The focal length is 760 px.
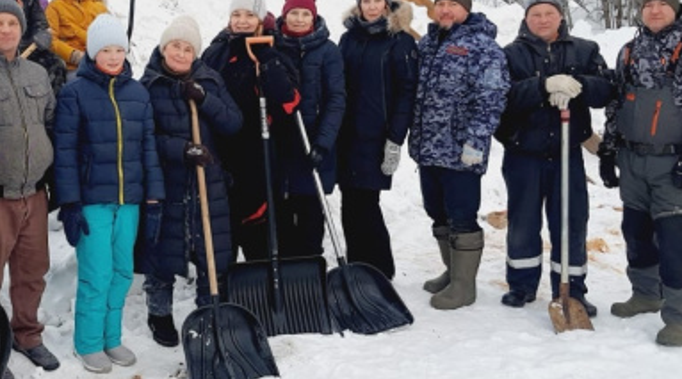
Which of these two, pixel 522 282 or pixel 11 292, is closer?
pixel 11 292

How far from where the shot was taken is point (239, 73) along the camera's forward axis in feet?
15.6

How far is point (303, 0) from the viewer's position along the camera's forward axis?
15.8 ft

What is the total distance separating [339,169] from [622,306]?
1908 millimetres

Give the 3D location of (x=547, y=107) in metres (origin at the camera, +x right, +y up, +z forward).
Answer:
(1.23, 0.51, 4.93)

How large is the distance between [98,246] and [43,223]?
346mm

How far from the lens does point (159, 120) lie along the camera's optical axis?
429 centimetres

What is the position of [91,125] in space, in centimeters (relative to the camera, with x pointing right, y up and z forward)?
(-134, 34, 395)

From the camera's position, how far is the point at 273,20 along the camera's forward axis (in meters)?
4.89

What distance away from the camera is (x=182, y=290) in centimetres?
534

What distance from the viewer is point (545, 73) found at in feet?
16.2

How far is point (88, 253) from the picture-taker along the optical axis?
4.05 metres

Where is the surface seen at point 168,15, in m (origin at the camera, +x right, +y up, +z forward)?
(-1.72, 1.75, 7.41)

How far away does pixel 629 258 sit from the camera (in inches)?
201

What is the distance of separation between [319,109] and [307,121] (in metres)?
0.11

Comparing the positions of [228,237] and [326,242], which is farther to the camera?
[326,242]

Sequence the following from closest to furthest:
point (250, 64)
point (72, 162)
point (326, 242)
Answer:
point (72, 162) < point (250, 64) < point (326, 242)

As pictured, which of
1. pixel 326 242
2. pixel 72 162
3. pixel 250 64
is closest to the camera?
pixel 72 162

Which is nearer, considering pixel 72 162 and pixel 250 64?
pixel 72 162

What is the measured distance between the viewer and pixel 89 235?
4.04m

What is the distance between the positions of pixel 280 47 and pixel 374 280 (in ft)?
5.21

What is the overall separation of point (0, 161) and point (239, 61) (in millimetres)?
1666

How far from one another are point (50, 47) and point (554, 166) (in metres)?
3.38
